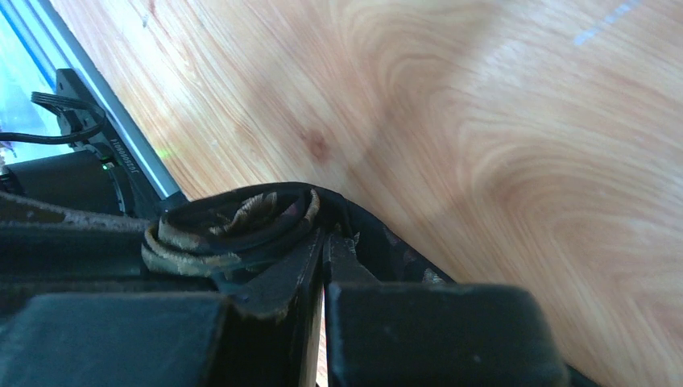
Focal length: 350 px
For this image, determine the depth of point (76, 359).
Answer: 0.030 meters.
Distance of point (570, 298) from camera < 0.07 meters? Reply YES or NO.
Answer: NO.
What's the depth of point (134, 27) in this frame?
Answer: 0.207 meters.
